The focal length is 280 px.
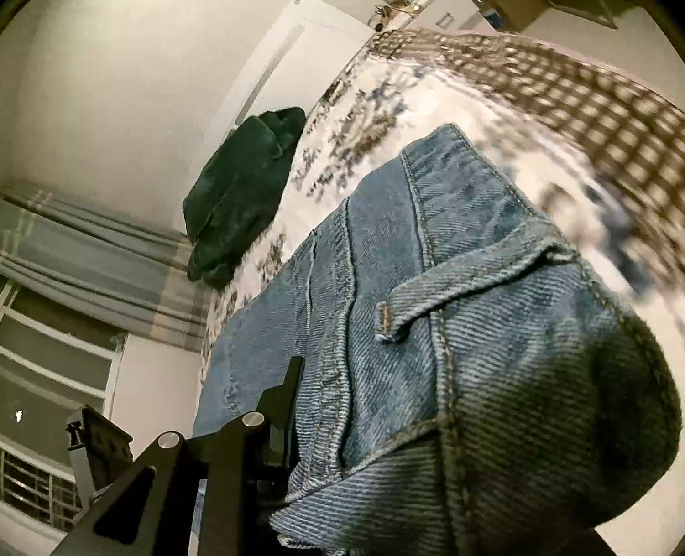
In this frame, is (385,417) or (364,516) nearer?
(364,516)

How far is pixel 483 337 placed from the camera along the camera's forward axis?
7.4 cm

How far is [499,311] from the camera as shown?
0.249 ft

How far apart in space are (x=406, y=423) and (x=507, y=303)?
4.7 centimetres

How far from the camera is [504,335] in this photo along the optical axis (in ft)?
0.231

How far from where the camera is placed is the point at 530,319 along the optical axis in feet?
0.223

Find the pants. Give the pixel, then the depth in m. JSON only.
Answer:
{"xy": [449, 327], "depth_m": 0.082}

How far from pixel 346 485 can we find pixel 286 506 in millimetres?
22

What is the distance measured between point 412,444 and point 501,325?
0.141 ft

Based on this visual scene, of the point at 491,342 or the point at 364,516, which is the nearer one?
the point at 364,516

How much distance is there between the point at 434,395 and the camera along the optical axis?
6.9cm

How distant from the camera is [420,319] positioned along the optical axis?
8.9cm

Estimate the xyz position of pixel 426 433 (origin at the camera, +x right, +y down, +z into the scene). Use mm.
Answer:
(22, 40, 62)

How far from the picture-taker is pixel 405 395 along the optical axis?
0.247ft

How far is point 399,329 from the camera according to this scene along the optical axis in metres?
0.091

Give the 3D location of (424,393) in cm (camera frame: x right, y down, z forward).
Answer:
(2.3, 3.2, 7.1)

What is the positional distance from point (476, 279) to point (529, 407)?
0.147 ft
